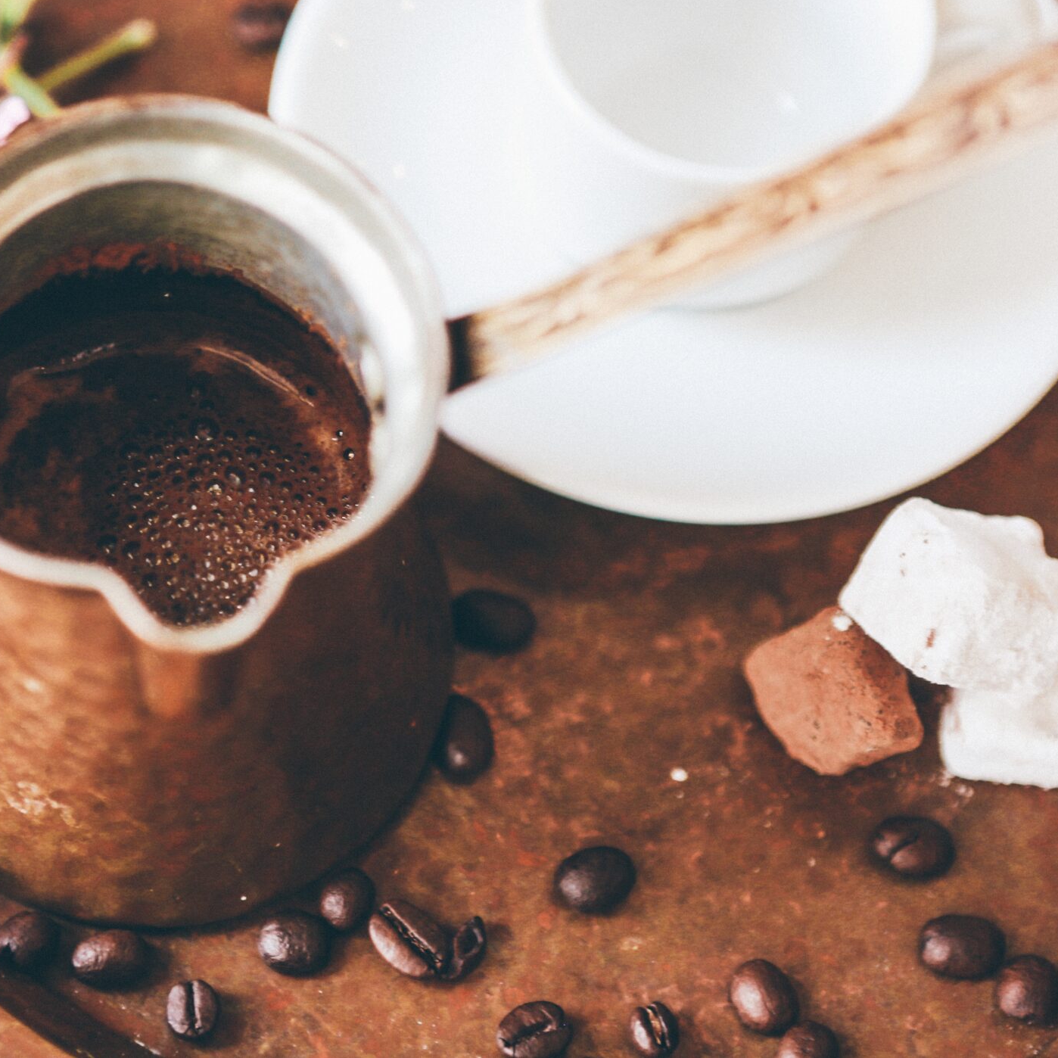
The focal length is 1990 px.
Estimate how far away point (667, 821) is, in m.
0.288
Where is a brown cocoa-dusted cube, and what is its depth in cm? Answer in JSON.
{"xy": [833, 695], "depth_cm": 28.0}
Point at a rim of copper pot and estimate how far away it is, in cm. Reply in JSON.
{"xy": [54, 181], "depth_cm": 23.3}
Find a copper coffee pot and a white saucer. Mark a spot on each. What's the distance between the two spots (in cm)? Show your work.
Copper coffee pot: pixel (68, 644), depth ≈ 22.4 cm
White saucer: pixel (694, 373), depth ≈ 29.1 cm
Gap across the image ≈ 8.8 cm
Depth gap = 29.1 - 22.4 = 6.7 cm
Total distance = √(gap across the image² + depth gap²) = √(8.8² + 6.7²) = 11.1 cm
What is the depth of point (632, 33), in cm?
31.7
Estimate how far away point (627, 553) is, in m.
0.301
